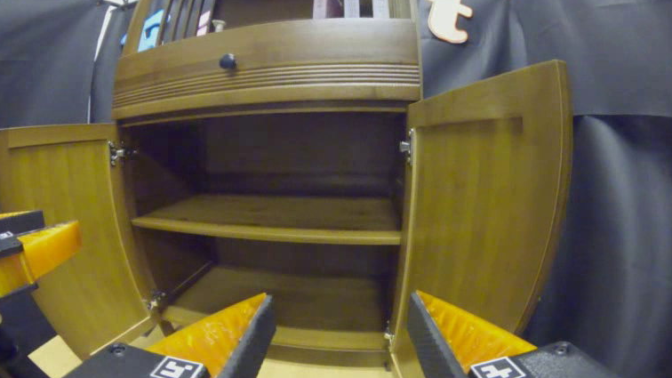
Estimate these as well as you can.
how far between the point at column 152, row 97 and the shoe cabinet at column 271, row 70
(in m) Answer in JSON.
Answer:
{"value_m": 0.19}
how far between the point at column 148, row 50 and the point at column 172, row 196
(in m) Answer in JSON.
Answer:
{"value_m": 0.34}
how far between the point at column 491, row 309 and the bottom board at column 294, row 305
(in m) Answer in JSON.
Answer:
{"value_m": 0.49}
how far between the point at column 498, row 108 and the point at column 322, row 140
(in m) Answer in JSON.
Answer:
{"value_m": 0.50}
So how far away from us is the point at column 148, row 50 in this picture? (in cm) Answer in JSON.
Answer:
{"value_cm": 32}
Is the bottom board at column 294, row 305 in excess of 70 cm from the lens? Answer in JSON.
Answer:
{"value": false}
